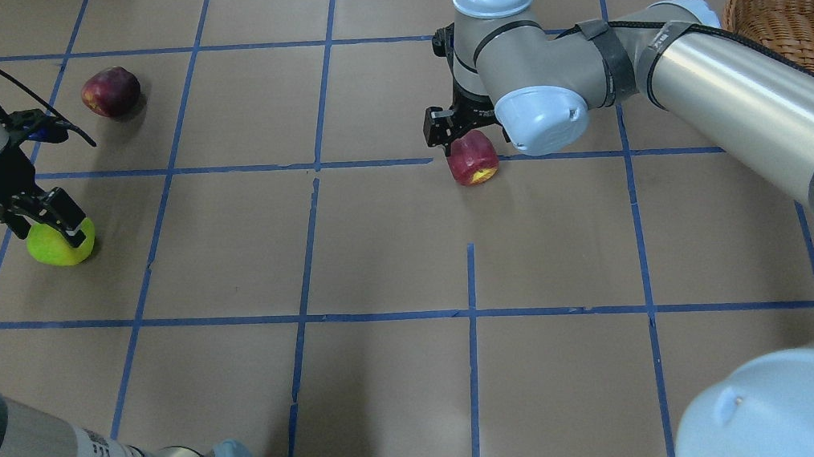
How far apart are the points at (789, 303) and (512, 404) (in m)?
0.405
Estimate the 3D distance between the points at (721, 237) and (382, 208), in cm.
50.0
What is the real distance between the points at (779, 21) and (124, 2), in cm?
117.7
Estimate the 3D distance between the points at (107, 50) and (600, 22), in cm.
92.1
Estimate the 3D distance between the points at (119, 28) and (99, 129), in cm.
21.6
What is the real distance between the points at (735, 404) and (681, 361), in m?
0.588
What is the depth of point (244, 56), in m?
0.990
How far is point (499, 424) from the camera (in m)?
0.722
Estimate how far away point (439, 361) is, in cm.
76.1
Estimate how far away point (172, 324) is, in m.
0.801
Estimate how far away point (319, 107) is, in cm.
94.0
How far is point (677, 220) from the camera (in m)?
0.828
